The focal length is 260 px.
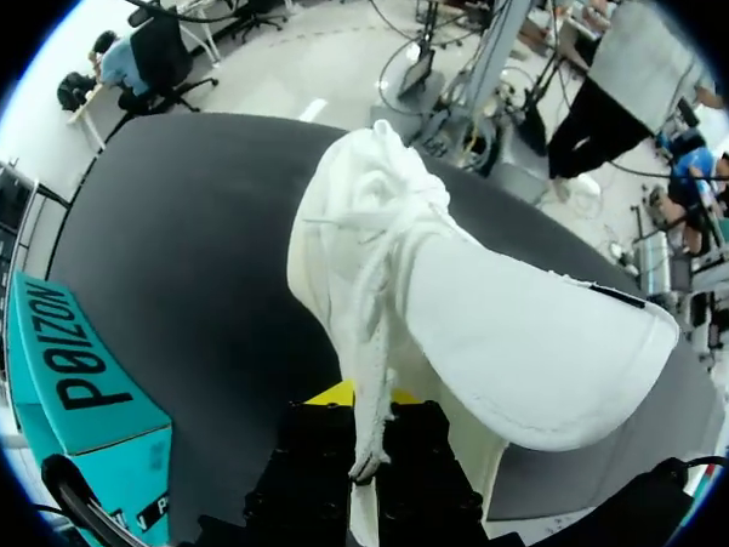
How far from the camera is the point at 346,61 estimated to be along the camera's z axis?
4.649ft

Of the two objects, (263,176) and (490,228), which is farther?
(263,176)

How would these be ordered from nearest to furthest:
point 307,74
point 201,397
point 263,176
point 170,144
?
point 201,397
point 263,176
point 170,144
point 307,74

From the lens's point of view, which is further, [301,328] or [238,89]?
[238,89]

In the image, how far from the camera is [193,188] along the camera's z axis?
0.26m

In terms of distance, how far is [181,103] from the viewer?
129.7 cm

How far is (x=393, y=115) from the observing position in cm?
83.8

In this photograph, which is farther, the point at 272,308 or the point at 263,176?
the point at 263,176

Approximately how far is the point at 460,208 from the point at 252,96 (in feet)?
5.96

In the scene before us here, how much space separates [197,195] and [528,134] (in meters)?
1.15

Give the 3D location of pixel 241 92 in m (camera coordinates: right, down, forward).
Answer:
(-0.890, -1.323, 1.362)

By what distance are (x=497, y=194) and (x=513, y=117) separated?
37.44 inches

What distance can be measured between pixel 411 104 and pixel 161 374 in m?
1.07

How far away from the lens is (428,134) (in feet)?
2.96

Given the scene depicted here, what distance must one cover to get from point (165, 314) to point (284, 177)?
0.682 ft

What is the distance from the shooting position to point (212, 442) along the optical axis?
0.622 feet

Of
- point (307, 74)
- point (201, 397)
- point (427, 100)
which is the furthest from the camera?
point (307, 74)

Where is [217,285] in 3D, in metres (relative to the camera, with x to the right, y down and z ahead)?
(-0.150, 0.011, 0.231)

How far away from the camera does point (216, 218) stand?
251 millimetres

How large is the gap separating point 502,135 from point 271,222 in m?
1.04

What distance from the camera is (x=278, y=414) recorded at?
0.657 ft

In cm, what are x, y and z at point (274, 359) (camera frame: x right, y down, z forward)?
(-8.2, 7.8, 21.3)

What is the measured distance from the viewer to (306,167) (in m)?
0.26
